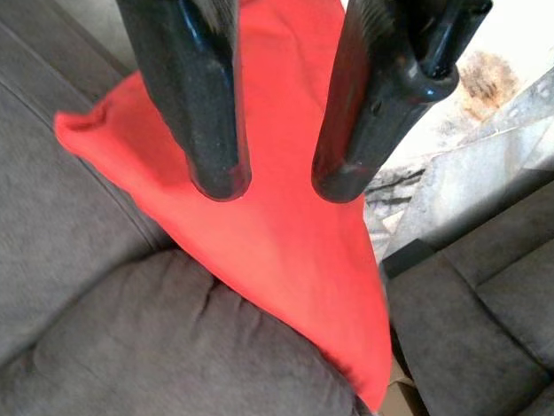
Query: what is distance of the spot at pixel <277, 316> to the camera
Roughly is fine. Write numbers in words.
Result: Twenty-five centimetres
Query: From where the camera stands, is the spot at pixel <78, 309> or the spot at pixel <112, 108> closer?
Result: The spot at pixel <112, 108>
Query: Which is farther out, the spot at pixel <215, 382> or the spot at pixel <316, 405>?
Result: The spot at pixel <316, 405>
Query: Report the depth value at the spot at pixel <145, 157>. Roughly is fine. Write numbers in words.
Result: Eighteen centimetres
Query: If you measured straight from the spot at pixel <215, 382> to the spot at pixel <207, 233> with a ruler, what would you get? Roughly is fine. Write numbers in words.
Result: Nine centimetres
